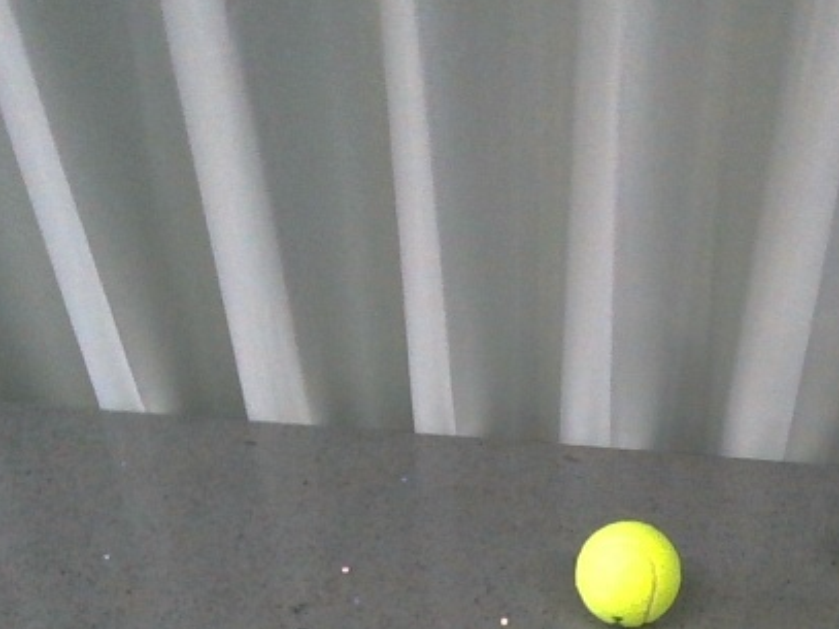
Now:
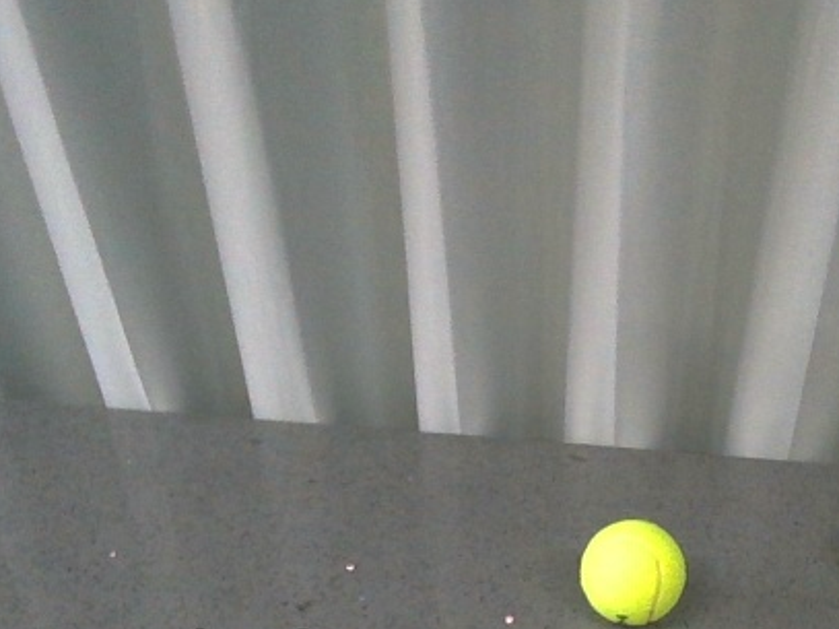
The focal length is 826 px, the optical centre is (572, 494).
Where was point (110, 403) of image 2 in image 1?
[104, 405]
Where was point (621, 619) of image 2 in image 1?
[616, 621]
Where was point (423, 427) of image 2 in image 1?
[418, 429]
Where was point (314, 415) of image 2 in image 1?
[309, 417]
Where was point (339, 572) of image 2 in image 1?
[334, 574]
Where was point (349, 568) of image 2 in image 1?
[344, 570]
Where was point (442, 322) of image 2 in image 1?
[437, 324]
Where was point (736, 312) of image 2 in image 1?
[732, 313]
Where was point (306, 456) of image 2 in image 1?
[301, 458]
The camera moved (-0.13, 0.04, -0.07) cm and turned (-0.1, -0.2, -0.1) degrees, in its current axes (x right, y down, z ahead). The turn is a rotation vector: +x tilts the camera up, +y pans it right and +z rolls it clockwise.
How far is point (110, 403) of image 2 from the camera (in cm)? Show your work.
Match in image 1: (104, 405)
Lens distortion: small
Without the rotation = (104, 405) rotated by (0.1, 0.2, 0.1) degrees = (108, 403)
Parallax in x = 108 - 110 = -2 px, too small to triangulate
Estimated depth ~ 80.3 cm
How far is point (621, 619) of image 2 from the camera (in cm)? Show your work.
Match in image 1: (616, 621)
Lens distortion: small
Without the rotation = (616, 621) rotated by (0.1, 0.2, 0.1) degrees = (619, 620)
Parallax in x = 619 - 621 = -2 px, too small to triangulate
Estimated depth ~ 53.4 cm
